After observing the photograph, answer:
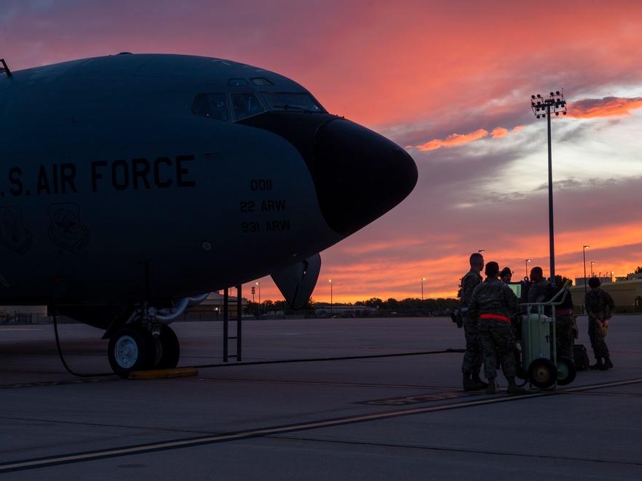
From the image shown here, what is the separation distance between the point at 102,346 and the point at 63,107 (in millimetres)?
16169

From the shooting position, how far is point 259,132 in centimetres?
1564

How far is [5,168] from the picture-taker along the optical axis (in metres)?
17.2

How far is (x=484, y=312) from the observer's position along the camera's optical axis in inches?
543

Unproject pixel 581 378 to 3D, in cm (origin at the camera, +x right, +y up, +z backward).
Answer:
(506, -269, -1668)

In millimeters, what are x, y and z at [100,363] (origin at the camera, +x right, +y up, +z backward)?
(-5704, -3193, -22142)

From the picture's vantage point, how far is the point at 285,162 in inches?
597

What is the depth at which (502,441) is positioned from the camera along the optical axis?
867 centimetres

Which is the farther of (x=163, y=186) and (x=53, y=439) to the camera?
(x=163, y=186)

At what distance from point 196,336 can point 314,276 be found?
21.5m

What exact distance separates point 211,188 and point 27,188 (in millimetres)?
4045

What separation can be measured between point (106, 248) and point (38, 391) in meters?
3.28

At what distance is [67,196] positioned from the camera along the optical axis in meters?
16.6

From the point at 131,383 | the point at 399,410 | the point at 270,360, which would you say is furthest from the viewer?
the point at 270,360

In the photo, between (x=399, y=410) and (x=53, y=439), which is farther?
(x=399, y=410)

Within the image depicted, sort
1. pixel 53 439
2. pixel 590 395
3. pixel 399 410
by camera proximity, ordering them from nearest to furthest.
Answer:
pixel 53 439
pixel 399 410
pixel 590 395

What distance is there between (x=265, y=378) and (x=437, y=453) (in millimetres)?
9147

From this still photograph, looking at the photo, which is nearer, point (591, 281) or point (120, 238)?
point (120, 238)

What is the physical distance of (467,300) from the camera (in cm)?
1609

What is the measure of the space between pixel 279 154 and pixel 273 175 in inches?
15.0

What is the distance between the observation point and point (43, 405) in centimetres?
1239

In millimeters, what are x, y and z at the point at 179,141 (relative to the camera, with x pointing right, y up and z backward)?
(-2635, 1853, -15949)

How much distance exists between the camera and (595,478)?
6833mm
